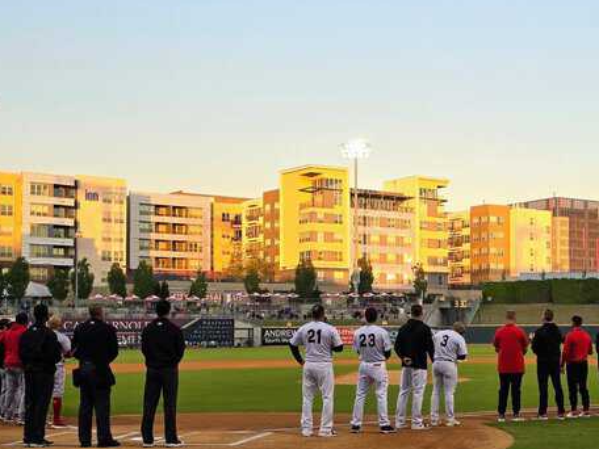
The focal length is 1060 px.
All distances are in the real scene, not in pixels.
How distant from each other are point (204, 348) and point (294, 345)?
47040mm

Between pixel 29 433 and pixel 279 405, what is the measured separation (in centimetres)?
929

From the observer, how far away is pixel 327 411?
1731 centimetres

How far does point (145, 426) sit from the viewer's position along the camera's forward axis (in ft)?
55.8

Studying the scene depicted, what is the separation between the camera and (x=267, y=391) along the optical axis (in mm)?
30246

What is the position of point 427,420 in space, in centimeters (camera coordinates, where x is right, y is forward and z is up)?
(241, 1972, -368)

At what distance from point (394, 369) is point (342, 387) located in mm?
4665

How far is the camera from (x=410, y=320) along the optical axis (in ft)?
60.4

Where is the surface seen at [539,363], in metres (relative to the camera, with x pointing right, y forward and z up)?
(4.85, 21.04, -2.82)

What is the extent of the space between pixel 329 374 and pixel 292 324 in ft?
197

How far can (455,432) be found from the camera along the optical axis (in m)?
17.9

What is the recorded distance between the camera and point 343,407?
25018 millimetres

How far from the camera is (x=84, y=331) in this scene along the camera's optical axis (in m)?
16.6

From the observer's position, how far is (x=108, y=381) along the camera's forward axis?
1683 cm

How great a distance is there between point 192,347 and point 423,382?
4624 centimetres

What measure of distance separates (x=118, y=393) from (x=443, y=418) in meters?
14.5

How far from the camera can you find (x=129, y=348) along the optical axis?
209 feet

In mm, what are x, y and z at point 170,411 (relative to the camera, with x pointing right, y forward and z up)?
(-1909, 16642, -2844)
